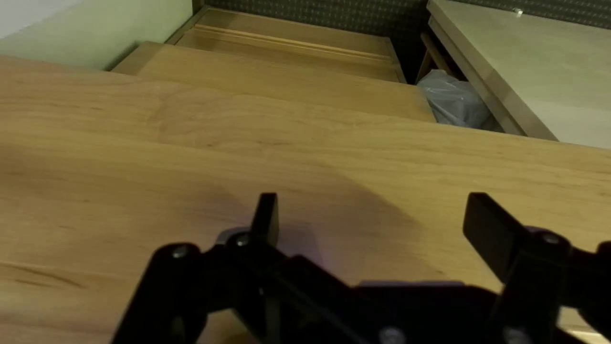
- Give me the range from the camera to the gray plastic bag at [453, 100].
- 81.3cm
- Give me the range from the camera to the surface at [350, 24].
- 123.5cm
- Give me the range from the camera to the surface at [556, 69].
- 75.4cm
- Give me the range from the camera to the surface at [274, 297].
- 9.4cm
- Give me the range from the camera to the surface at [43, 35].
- 51.6cm
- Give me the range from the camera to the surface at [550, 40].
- 92.7cm
